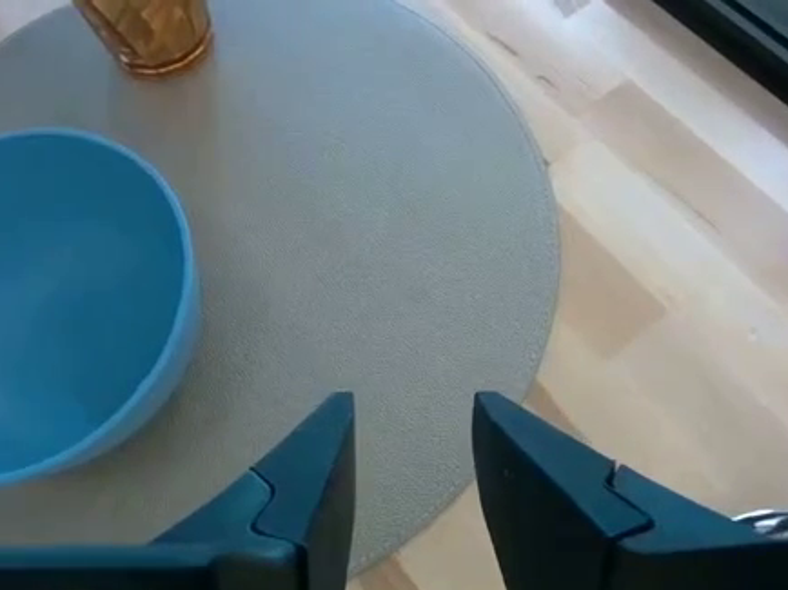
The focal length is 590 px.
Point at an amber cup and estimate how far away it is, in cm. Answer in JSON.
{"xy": [153, 33], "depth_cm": 32.2}
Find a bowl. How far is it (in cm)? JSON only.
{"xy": [8, 307], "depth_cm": 28.3}
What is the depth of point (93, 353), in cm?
28.5
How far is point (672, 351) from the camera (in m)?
0.282
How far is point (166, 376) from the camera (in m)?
0.221
